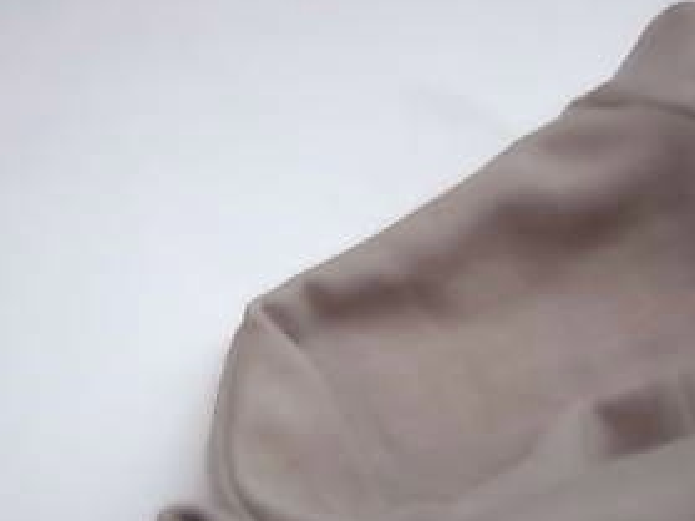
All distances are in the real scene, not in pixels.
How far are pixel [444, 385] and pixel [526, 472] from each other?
approx. 2.3 centimetres
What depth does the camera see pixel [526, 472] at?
approx. 20.0 centimetres
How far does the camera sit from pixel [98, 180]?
approx. 22.7 centimetres
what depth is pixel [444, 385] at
approx. 21.2 centimetres
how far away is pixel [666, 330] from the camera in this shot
approx. 22.4 centimetres
